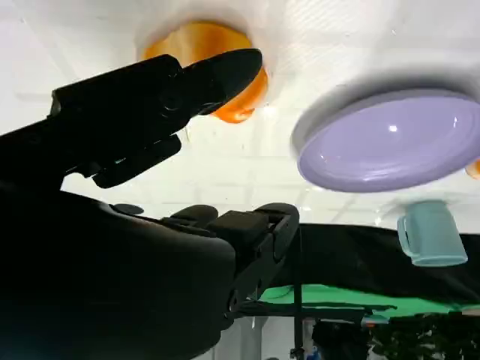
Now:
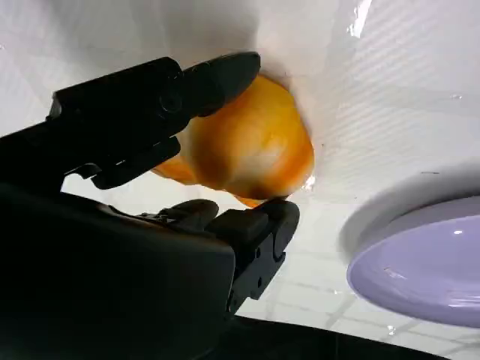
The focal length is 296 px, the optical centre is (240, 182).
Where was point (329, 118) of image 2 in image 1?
[274, 55]
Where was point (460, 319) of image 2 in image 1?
[374, 186]
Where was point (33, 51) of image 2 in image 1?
[52, 22]
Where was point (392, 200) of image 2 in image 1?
[321, 107]
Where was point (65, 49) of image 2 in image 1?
[80, 20]
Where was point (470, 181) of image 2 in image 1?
[365, 88]
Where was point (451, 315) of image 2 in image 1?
[368, 185]
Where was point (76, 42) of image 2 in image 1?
[90, 14]
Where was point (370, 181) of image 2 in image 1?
[305, 95]
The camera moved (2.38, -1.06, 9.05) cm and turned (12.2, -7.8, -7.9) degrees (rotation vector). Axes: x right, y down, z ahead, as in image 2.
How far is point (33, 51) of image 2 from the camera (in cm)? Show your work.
Same point in image 1: (52, 22)
Lens distortion: small
With the camera's turn undone = (52, 22) rotated by (-12.2, 7.8, 7.9) degrees = (133, 86)
Disparity in x = 133 - 33 = 100 px
Pixels from centre = 133 - 240 = -107 px
Depth = (focal length * move right - pixels from centre * move ahead) / disparity = (296 * 2.38 - (-107) * 9.05) / 100 = (704.48 - (-968.35)) / 100 = 1672.83 / 100 = 16.7 cm
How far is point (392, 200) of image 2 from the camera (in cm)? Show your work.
Same point in image 1: (321, 107)
Lens distortion: small
With the camera's turn undone = (321, 107) rotated by (-12.2, 7.8, 7.9) degrees = (369, 184)
Disparity in x = 369 - 392 = -23 px
Pixels from centre = 369 - 240 = 129 px
Depth = (focal length * move right - pixels from centre * move ahead) / disparity = (296 * 2.38 - 129 * 9.05) / (-23) = (704.48 - 1167.45) / (-23) = -462.97 / (-23) = 20.1 cm
